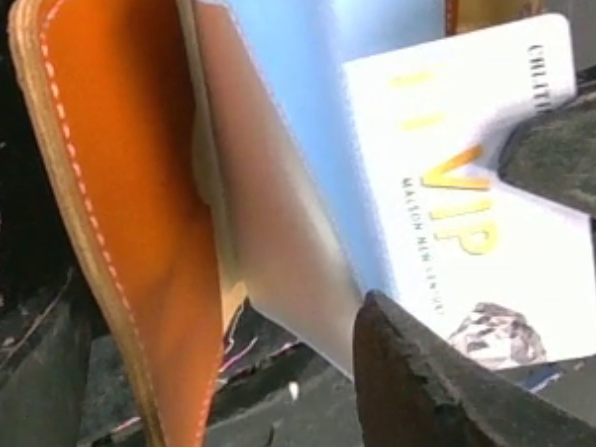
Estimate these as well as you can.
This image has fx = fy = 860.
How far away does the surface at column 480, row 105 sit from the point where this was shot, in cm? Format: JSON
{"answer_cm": 15.4}
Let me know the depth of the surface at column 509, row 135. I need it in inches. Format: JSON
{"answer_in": 6.2}
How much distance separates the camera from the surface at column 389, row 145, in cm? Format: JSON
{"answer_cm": 16.0}
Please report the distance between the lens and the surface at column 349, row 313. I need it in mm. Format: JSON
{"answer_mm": 164}
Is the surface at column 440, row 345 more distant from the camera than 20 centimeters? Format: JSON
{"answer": false}
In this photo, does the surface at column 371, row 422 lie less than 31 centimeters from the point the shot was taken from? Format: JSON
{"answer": true}
